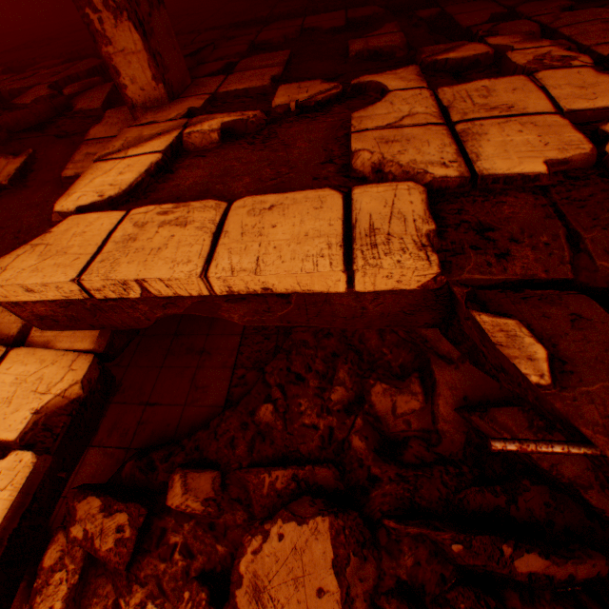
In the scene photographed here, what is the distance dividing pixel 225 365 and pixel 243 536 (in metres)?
2.21

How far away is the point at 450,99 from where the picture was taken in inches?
73.1

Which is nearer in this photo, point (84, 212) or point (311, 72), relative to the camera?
point (84, 212)

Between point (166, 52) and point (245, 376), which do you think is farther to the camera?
point (245, 376)

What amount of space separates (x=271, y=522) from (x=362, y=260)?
2295 millimetres

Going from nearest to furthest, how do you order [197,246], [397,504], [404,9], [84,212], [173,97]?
1. [197,246]
2. [84,212]
3. [397,504]
4. [173,97]
5. [404,9]

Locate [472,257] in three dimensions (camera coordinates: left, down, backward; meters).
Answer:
(-0.63, -0.18, -1.15)

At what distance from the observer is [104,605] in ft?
8.68

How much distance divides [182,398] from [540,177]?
4.29 m

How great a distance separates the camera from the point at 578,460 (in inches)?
88.5

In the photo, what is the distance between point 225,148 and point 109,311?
1.31m

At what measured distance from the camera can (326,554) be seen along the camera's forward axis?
7.00 feet

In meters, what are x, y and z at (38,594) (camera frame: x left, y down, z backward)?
(2.35, 2.56, -2.69)

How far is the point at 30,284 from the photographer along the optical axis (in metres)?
1.30

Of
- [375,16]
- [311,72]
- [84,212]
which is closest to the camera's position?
[84,212]

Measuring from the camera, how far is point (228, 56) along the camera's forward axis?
11.3 feet

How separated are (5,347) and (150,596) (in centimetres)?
245

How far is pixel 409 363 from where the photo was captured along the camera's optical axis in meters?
3.29

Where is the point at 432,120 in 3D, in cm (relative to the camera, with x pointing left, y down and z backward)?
(-72, -104, -172)

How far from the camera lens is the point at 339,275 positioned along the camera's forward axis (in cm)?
111

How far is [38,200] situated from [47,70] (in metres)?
3.30

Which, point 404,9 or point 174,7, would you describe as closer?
point 404,9

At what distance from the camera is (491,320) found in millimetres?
953
